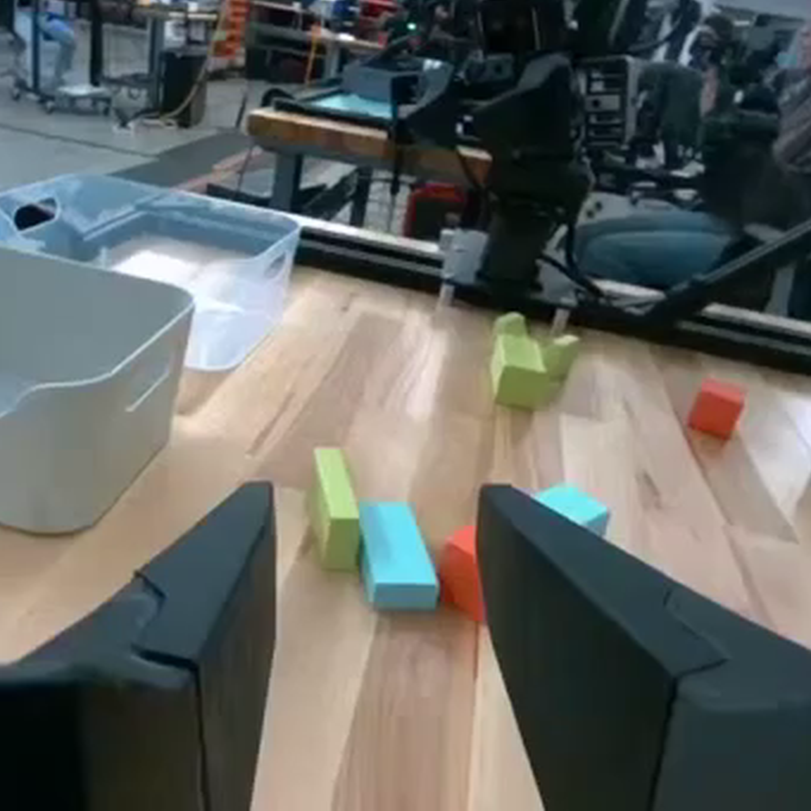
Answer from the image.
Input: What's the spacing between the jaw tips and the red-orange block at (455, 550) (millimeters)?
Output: It's 240 millimeters.
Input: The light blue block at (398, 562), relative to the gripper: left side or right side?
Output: right
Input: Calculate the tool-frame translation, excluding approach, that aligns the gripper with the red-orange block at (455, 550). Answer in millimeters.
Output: Move the gripper 46 millimeters to the right and 127 millimeters down.
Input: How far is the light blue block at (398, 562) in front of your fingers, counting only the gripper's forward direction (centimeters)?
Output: About 20.1 centimeters along the axis.
